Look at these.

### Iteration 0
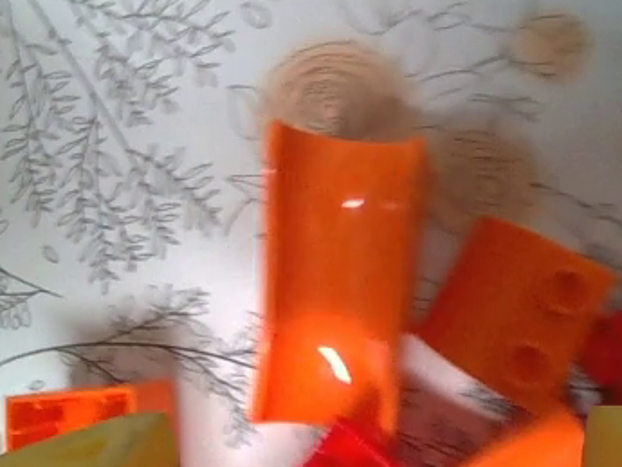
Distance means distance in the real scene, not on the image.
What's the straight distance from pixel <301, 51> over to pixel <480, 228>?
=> around 68 millimetres
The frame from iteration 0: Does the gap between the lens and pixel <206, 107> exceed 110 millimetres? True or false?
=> true
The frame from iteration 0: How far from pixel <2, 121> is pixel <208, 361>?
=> around 91 millimetres

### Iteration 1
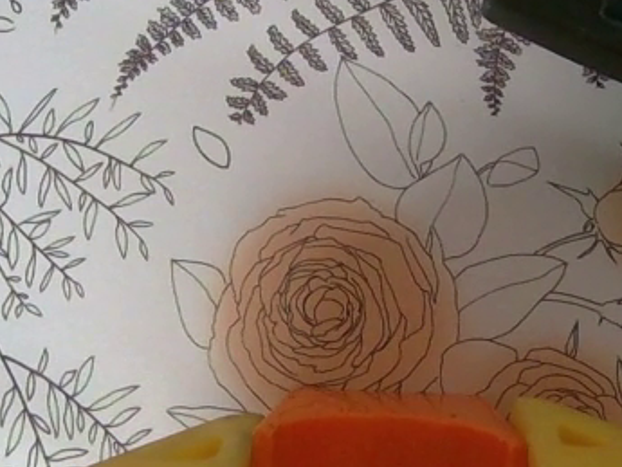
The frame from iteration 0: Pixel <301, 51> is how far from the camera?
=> around 185 millimetres
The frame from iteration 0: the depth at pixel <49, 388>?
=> around 191 millimetres

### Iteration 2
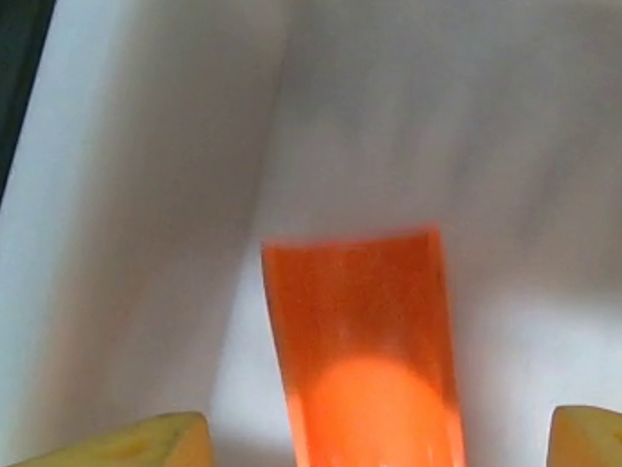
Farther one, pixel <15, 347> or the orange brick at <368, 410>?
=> the orange brick at <368, 410>
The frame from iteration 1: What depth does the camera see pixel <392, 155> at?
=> around 122 millimetres

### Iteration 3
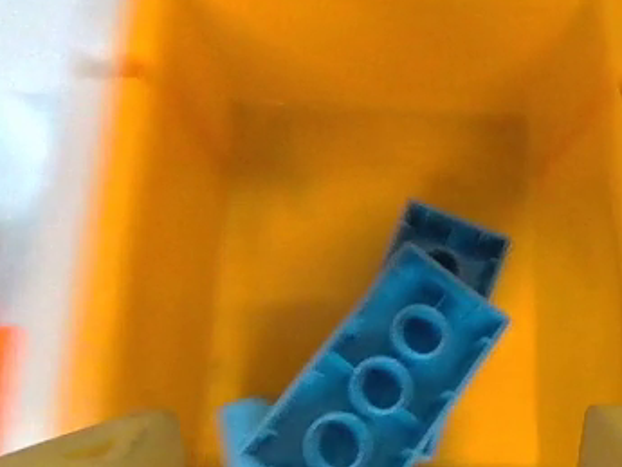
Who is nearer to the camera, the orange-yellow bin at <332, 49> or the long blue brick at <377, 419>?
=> the long blue brick

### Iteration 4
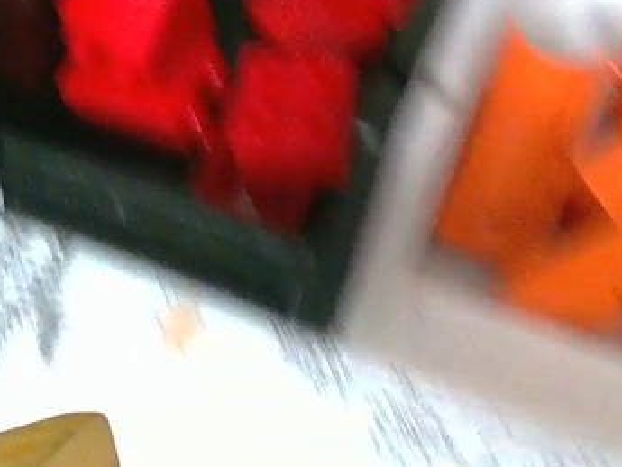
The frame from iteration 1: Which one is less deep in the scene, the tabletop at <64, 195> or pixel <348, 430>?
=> pixel <348, 430>
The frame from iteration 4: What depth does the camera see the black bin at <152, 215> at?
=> around 187 millimetres
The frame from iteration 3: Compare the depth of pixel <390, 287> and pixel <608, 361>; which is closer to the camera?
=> pixel <608, 361>
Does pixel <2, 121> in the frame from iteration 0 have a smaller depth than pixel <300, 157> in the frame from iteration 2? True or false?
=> false
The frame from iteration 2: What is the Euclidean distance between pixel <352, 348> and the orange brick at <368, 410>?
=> around 11 millimetres
